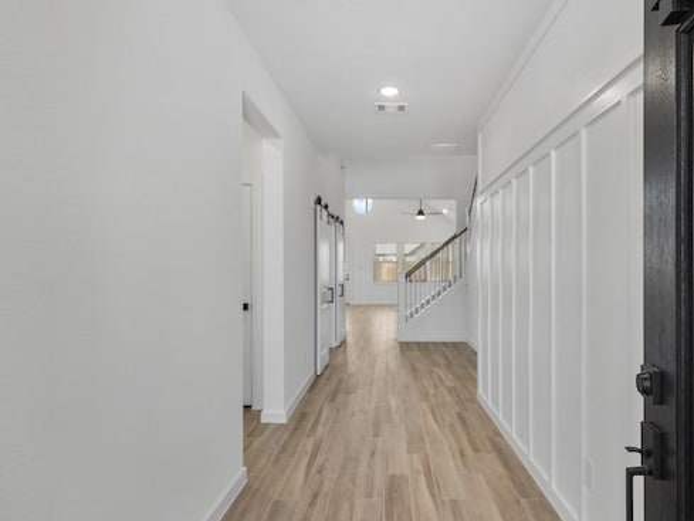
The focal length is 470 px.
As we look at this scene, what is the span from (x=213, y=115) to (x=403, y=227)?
12.7 metres

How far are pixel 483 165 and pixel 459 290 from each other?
3.71 meters

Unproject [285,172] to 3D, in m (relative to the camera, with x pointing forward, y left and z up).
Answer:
(4.06, 0.51, 0.76)

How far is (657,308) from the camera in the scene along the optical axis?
0.89 m

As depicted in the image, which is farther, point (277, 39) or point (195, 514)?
point (277, 39)

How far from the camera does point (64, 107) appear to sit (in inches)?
50.7

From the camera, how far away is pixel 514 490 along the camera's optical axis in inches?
103

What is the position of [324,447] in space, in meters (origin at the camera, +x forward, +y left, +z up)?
(3.38, 0.16, -1.35)

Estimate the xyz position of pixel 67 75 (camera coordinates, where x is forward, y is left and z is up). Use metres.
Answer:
(1.30, 0.74, 0.49)

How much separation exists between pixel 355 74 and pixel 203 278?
197 centimetres

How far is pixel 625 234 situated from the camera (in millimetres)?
1655

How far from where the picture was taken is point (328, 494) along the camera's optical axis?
2.68m

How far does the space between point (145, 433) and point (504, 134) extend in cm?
308

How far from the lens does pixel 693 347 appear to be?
763 mm

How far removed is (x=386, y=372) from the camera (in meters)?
5.71

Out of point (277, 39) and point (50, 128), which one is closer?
point (50, 128)

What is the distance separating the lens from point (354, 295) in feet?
50.0

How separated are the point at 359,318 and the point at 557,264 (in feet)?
30.6

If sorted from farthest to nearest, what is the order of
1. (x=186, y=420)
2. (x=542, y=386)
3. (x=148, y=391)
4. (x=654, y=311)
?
(x=542, y=386), (x=186, y=420), (x=148, y=391), (x=654, y=311)

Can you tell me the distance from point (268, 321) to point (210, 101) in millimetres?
2027

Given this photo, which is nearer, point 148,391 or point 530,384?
point 148,391

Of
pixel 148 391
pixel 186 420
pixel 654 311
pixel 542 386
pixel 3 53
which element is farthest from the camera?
pixel 542 386

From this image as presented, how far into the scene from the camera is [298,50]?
3.03 m
